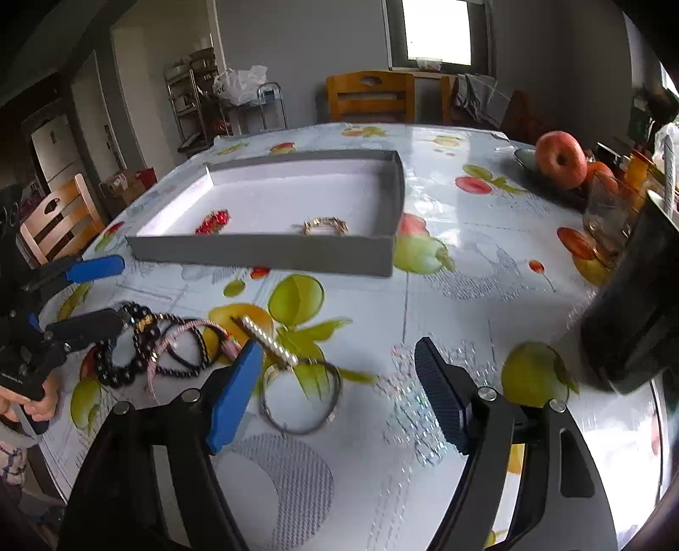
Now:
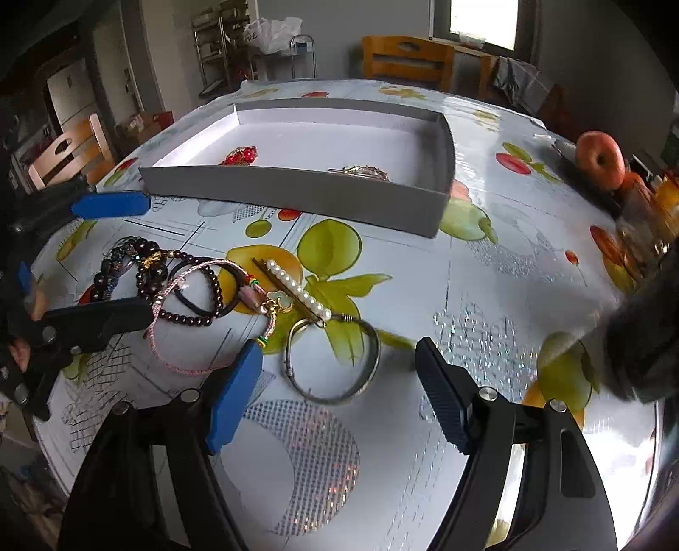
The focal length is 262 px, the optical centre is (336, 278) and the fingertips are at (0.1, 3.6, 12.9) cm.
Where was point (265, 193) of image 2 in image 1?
[238, 257]
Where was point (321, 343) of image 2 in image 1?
[292, 384]
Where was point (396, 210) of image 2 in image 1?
[352, 259]
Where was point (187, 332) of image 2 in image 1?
[180, 384]
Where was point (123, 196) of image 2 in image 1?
[114, 259]
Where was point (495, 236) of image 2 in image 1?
[452, 264]
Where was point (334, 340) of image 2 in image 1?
[303, 381]
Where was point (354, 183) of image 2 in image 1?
[313, 240]
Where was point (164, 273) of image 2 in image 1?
[157, 334]
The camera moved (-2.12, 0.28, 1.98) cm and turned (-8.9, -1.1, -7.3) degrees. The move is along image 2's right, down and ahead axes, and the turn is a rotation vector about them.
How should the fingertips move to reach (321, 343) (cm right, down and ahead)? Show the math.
Same point in image 1: (292, 384)
Lens distortion: too large to triangulate
Depth by eye ≈ 12.9 cm
Right of the camera = (x − centre x) × depth / focal length = (321 − 336) × 12.9 / 262 = -0.7 cm
Down from the camera = (y − centre y) × depth / focal length = (343 − 278) × 12.9 / 262 = 3.2 cm
From the fingertips = (right, down, depth) − fingertips = (-0.7, 3.2, 12.9) − (0.1, 3.6, 12.9) = (-0.8, -0.4, 0.0) cm
Between the fingers? yes
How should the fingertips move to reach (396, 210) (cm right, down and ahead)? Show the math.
Same point in image 1: (352, 259)
Lens distortion: too large to triangulate
Depth by eye ≈ 16.2 cm
Right of the camera ≈ 3.9 cm
Down from the camera ≈ -4.4 cm
From the fingertips = (right, down, depth) − fingertips = (3.9, -4.4, 16.2) − (0.1, 3.6, 12.9) = (3.8, -8.0, 3.3) cm
Between the fingers? no
